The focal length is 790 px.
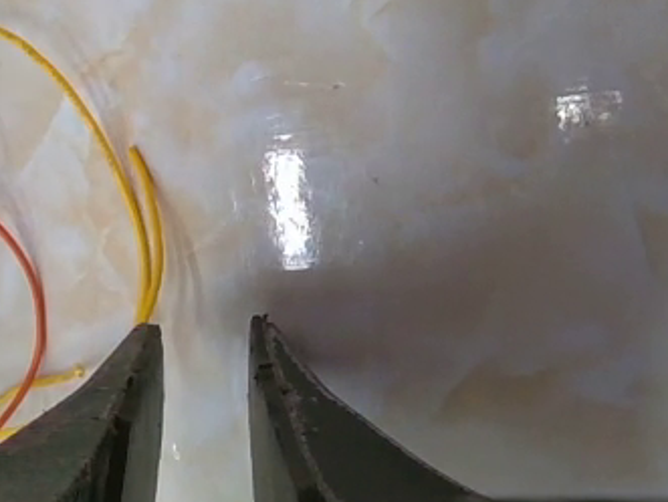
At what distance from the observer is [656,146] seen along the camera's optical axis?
11.4 centimetres

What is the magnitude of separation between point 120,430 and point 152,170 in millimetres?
76

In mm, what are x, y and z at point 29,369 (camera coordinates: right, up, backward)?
(-76, -30, -189)

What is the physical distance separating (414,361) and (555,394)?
0.076 feet

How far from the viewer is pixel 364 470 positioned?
8.3 centimetres

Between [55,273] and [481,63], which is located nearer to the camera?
[481,63]

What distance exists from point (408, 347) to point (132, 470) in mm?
56

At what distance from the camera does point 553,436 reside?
12.9 cm

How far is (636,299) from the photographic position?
0.391 ft

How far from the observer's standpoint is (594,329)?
0.12 metres

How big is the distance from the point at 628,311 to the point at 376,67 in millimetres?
53

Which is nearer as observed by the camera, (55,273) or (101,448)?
(101,448)

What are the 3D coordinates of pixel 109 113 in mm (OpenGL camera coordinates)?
(-47, 29, -160)

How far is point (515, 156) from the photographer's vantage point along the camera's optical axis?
0.12m

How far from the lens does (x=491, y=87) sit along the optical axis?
0.12 metres

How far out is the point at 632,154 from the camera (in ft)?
0.38

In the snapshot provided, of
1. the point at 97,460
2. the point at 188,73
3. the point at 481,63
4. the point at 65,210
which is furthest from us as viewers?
the point at 65,210

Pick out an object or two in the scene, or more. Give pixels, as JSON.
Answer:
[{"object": "red cable", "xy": [15, 248]}, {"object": "yellow-orange cable", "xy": [109, 156]}]
